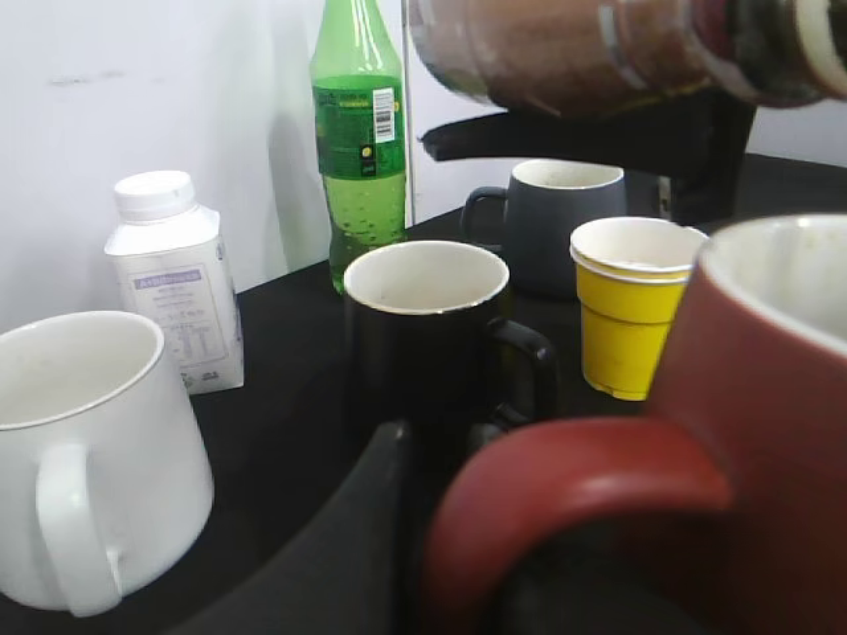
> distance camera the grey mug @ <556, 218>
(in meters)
0.446m
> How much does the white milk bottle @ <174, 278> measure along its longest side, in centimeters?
12.5cm
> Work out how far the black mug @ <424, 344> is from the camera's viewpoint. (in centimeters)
28.6cm
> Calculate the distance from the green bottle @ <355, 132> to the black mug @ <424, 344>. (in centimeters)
19.1cm
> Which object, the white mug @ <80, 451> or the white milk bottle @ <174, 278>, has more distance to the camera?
the white milk bottle
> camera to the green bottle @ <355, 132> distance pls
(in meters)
0.422m
